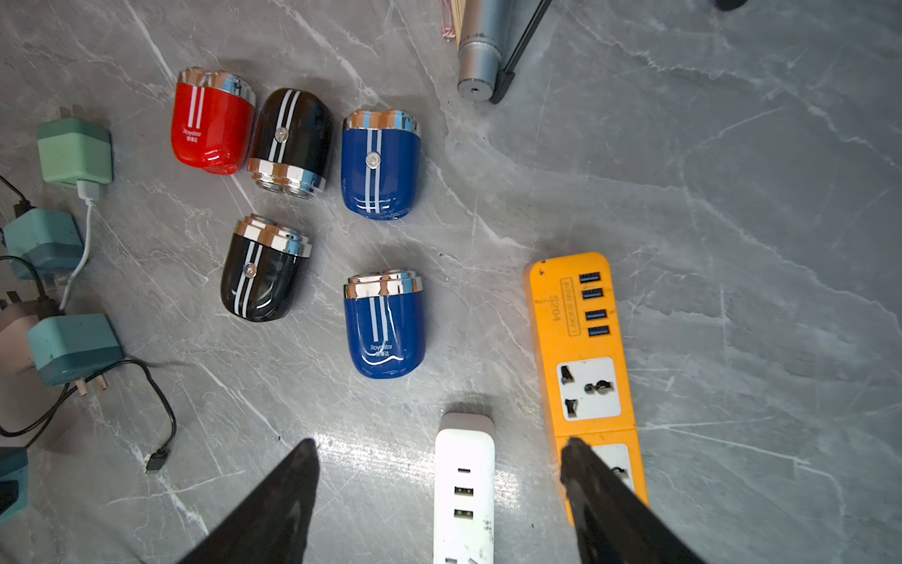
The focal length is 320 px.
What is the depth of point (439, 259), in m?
0.241
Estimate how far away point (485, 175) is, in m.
0.238
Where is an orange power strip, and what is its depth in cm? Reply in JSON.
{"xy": [584, 352], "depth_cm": 19.7}
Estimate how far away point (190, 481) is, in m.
0.266
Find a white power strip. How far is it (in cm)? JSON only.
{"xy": [463, 489], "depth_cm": 21.4}
